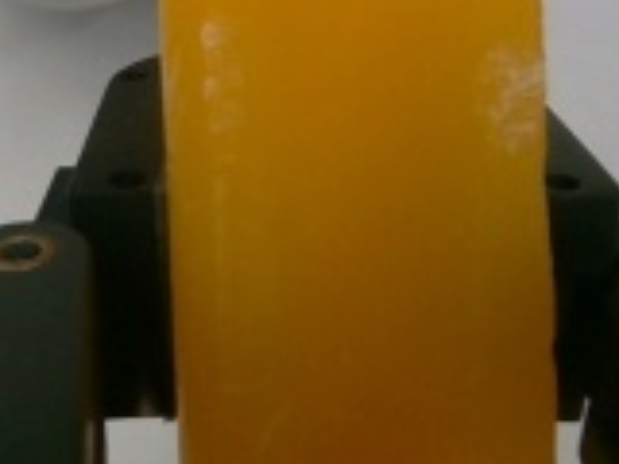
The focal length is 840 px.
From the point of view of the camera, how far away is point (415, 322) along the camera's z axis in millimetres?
76

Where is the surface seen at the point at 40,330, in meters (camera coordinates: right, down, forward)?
(-0.021, 0.008, 0.066)

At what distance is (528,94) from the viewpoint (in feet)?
0.247

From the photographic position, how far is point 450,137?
2.91 inches

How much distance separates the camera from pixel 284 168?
7.3cm

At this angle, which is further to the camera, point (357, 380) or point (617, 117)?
point (617, 117)

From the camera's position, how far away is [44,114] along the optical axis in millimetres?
213

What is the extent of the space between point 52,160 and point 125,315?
0.455ft

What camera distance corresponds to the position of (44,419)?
5.8 cm

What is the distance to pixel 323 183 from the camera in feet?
0.241

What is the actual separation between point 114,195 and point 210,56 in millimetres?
19

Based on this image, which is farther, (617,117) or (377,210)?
(617,117)

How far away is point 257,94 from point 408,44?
1.4 centimetres

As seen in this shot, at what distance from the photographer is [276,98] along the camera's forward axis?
7.2 cm

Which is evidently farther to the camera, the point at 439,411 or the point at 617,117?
the point at 617,117

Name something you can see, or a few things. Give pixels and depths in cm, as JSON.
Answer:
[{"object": "soap bar", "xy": [353, 168], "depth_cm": 7.4}]

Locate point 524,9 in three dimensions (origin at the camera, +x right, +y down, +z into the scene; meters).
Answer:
(0.019, -0.020, 0.074)
